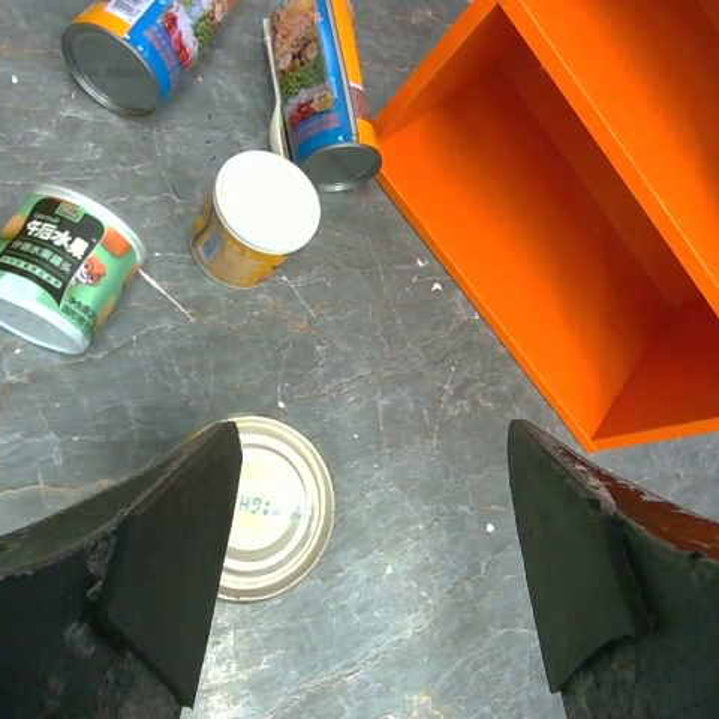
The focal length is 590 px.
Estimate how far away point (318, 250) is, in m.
0.45
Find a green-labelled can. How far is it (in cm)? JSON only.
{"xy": [54, 268], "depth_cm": 29.1}
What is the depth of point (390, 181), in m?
0.49
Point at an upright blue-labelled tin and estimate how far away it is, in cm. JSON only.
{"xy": [265, 508], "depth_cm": 26.8}
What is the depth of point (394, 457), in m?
0.44
